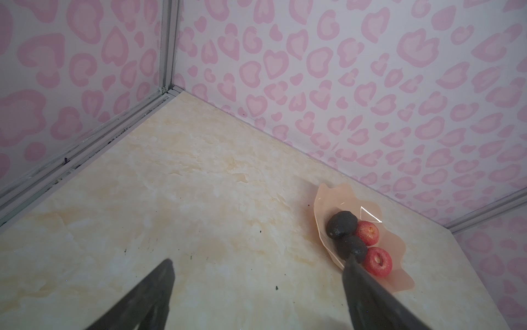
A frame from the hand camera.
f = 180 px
Please say if the red apple seen at (377,264) is on the left or right of the tool.
=> right
Tell me the along-axis distance from the gripper's tips to the red apple seen at (377,264).
=> about 19.4 cm
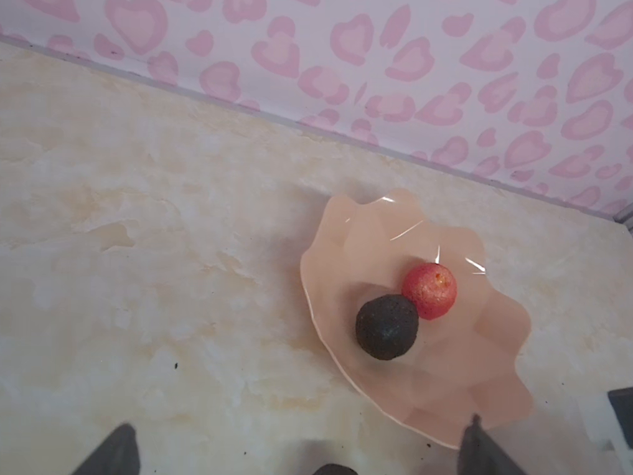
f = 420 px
Please say if the red apple seen at (428,285) is on the left or right of the tool.
=> right
Tell me the along-axis distance from the gripper's tips to the red apple seen at (428,285).
=> about 29.0 cm
